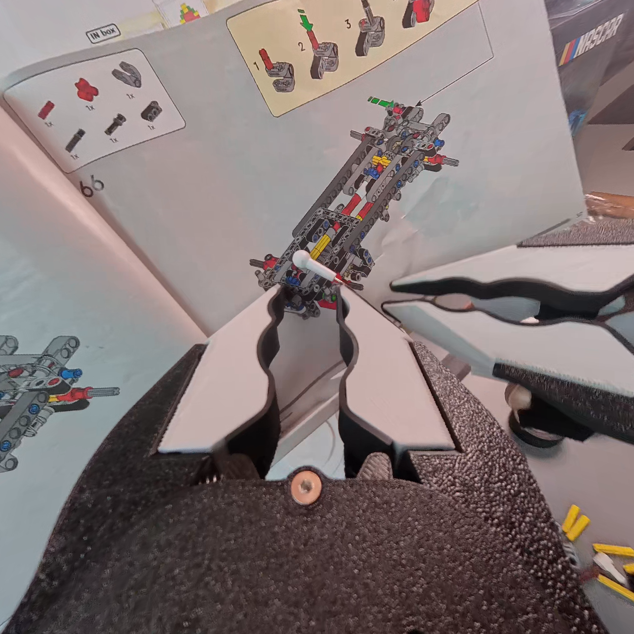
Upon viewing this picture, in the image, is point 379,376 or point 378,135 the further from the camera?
point 378,135

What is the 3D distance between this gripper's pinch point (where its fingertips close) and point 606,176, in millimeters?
600

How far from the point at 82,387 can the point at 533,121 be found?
0.303 m

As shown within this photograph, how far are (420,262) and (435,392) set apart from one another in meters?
0.128

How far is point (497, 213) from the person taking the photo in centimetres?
19.2

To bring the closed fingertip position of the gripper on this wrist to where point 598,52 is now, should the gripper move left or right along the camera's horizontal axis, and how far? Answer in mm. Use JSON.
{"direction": "right", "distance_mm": 314}

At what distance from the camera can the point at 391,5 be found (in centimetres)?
15.3

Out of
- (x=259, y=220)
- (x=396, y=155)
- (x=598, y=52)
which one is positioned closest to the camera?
(x=259, y=220)

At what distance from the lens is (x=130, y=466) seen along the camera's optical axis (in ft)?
0.192

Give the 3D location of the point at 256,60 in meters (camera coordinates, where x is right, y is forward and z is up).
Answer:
(-0.031, 0.138, 0.133)

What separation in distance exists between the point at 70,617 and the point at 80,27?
19.0 cm

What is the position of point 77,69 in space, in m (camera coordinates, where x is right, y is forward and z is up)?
(-0.098, 0.108, 0.101)

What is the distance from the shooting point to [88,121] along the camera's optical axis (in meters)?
0.109

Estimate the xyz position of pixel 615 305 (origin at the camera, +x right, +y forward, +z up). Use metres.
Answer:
(0.134, 0.119, 0.005)

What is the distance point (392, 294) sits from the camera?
0.180 meters

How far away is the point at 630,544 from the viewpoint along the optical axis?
20.2cm

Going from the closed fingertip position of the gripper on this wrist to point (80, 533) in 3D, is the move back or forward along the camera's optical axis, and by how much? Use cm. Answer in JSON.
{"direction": "back", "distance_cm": 10.4}

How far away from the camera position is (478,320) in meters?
0.123

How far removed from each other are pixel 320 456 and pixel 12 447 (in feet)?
0.813

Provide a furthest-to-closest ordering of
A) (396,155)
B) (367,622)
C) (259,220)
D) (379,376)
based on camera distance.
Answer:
(396,155), (259,220), (379,376), (367,622)

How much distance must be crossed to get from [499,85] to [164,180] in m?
0.215

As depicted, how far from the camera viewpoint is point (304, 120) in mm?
149

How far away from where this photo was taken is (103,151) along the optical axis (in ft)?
0.367

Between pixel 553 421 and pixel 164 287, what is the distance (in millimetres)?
184

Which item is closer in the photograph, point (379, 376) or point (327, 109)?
point (379, 376)

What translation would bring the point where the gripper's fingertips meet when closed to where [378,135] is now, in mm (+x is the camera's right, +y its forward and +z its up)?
(37, 9, 96)

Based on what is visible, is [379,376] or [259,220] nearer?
[379,376]
